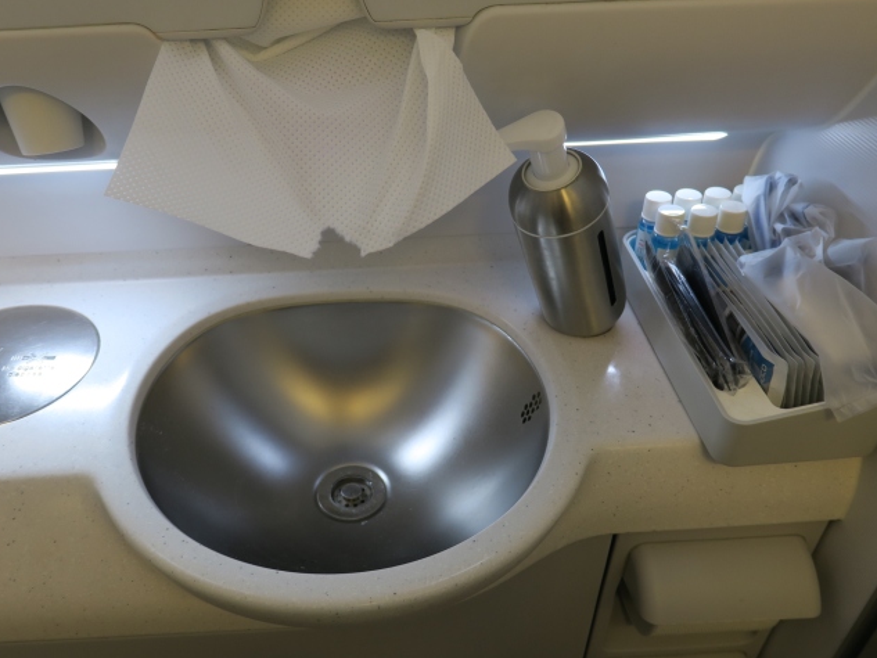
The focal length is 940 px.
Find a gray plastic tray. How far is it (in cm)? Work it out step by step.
Position in the image: (750, 406)
Edges: (625, 284), (858, 456)
Size in the image = sqrt((858 - 625)**2 + (456 - 284)**2) = 290 px
True size ~ 18.7 cm
Distance = focal length * true size / size in the image = 940 * 18.7 / 290 = 60.6 cm
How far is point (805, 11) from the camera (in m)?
0.580
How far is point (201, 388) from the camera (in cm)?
74.0
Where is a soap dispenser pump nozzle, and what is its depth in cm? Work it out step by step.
Position in the image: (543, 148)
Edges: (525, 117), (563, 186)
Size in the image = sqrt((563 - 525)**2 + (186 - 117)**2) = 79 px
True size ~ 5.1 cm
Distance = focal length * true size / size in the image = 940 * 5.1 / 79 = 60.7 cm
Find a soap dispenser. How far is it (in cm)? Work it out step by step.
Position in the image: (565, 229)
Edges: (535, 112), (593, 334)
Size in the image = sqrt((593 - 535)**2 + (334 - 112)**2) = 229 px
True size ~ 15.8 cm
Distance = focal length * true size / size in the image = 940 * 15.8 / 229 = 64.9 cm
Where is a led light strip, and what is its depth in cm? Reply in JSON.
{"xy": [110, 164], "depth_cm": 71.4}
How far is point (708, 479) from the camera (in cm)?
62.7
